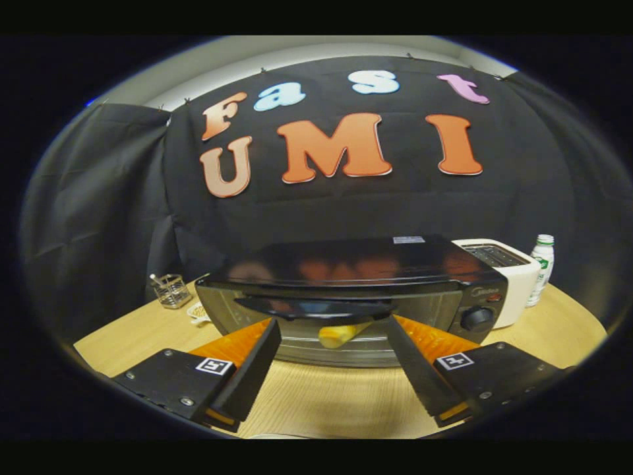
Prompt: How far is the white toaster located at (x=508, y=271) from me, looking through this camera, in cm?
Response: Approx. 22.7 cm.

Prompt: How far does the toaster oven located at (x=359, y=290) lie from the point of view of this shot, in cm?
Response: Approx. 20.1 cm.

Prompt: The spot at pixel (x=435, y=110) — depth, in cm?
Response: Approx. 45.6 cm.

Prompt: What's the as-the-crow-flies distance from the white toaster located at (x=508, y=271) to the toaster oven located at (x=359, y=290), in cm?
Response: Approx. 26.0 cm.

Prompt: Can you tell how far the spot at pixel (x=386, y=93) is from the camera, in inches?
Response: Approx. 19.0 in.

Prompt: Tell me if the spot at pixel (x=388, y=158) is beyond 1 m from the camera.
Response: No.

